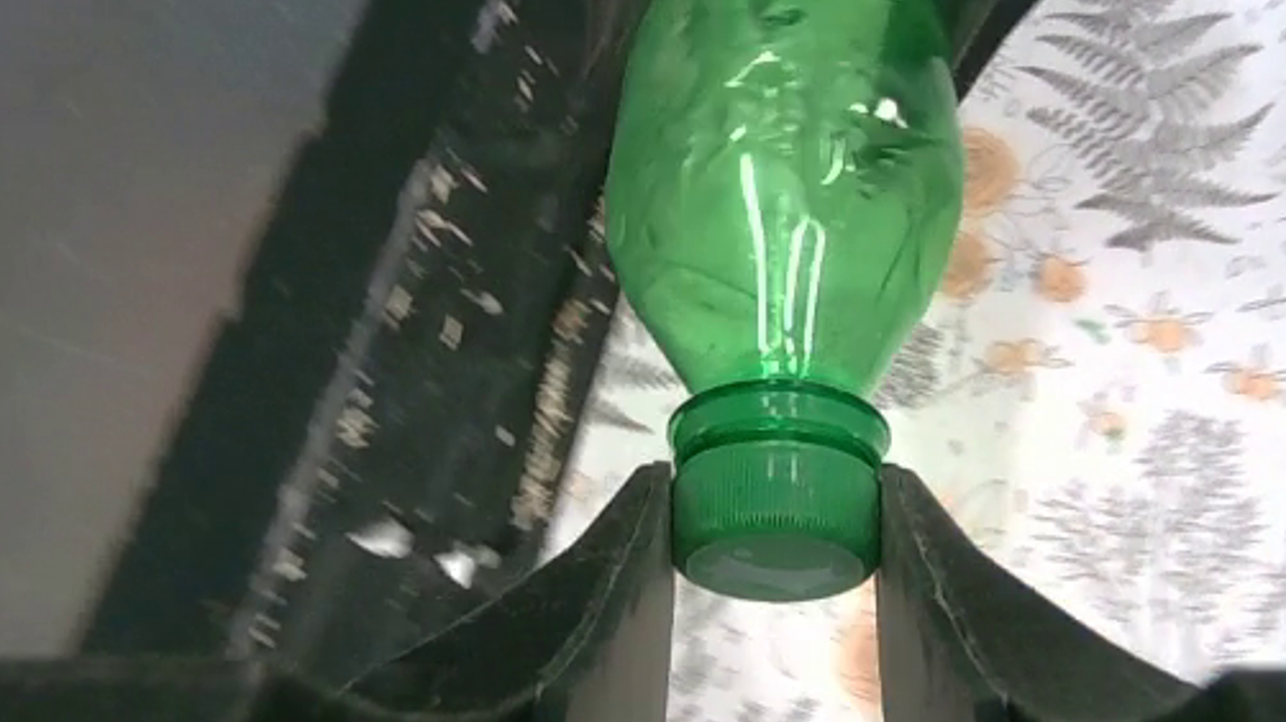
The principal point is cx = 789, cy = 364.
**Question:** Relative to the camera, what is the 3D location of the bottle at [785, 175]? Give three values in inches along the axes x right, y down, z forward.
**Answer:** (0.0, -1.1, 5.8)

